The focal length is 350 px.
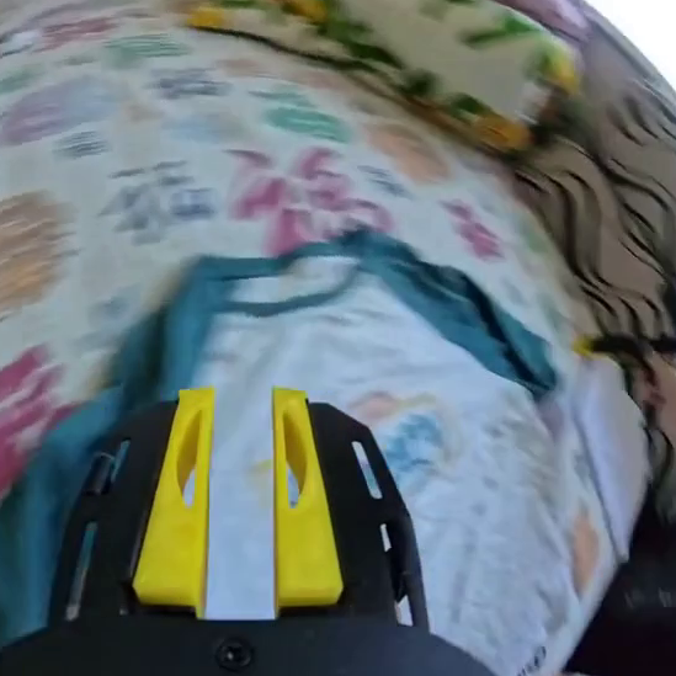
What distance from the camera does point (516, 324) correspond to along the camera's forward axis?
1.613 feet

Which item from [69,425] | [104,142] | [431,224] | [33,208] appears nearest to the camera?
[69,425]

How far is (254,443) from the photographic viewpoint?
25.4 cm

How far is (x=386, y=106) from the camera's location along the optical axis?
64.1 centimetres

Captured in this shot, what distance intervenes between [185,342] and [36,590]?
0.746 ft

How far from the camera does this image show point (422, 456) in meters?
0.320

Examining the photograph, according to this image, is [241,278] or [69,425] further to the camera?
[241,278]

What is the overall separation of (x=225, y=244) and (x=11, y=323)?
0.694 feet

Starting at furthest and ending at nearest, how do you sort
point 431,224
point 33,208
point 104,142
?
1. point 431,224
2. point 104,142
3. point 33,208

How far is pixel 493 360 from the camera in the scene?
43.2 centimetres

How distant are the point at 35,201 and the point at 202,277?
210mm

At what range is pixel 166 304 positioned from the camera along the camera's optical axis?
10.54 inches

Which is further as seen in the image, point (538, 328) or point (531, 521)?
point (538, 328)

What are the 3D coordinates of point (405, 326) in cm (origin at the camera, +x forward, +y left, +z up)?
(37.6, -7.3, 1.2)

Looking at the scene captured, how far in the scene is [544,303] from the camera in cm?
58.5

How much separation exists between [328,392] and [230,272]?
0.140 metres

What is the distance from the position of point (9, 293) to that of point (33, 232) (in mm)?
73

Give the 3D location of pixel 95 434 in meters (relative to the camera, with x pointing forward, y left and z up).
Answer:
(0.199, 0.172, -0.067)

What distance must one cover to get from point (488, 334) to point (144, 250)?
0.415m

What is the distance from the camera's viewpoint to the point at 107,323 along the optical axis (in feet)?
0.786

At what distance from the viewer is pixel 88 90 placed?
347 millimetres

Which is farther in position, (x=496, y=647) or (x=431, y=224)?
(x=431, y=224)

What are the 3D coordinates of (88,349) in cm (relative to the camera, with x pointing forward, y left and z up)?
(22.4, 19.5, -0.4)
